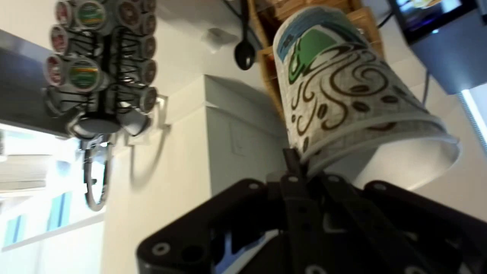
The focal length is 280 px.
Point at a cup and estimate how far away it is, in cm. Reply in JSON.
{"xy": [366, 135], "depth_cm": 12.4}
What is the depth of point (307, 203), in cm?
10.2
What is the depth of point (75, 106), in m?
0.496
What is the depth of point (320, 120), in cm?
14.3
